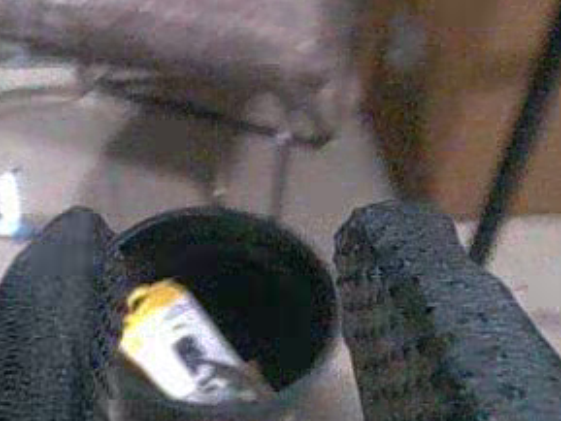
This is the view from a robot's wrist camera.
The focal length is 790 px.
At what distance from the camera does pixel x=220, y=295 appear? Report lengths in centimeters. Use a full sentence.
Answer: Pixel x=220, y=295 sits 92.7 centimetres from the camera.
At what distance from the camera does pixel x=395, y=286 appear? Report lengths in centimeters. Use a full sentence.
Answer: Pixel x=395, y=286 sits 8.3 centimetres from the camera.
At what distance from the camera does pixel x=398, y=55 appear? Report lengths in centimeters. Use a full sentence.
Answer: Pixel x=398, y=55 sits 120.1 centimetres from the camera.
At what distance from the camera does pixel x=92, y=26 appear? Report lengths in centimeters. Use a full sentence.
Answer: Pixel x=92, y=26 sits 82.2 centimetres from the camera.
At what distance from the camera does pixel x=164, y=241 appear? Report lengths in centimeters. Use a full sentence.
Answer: Pixel x=164, y=241 sits 85.6 centimetres from the camera.
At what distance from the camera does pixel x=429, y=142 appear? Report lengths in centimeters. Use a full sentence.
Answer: Pixel x=429, y=142 sits 114.1 centimetres from the camera.
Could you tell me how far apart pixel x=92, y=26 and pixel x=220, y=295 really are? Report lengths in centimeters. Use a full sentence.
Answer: The actual distance between pixel x=92, y=26 and pixel x=220, y=295 is close to 34.0 centimetres.
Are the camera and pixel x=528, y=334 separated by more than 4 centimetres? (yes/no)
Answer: Yes.
